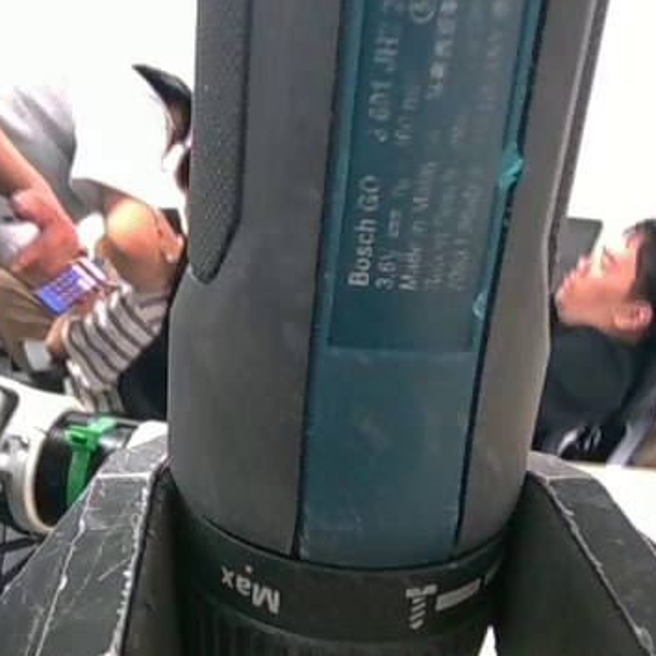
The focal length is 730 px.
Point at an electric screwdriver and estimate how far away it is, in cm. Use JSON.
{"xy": [356, 371], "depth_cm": 6.2}
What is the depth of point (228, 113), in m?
0.06
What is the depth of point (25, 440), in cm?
33.3
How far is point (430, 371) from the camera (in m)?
0.06
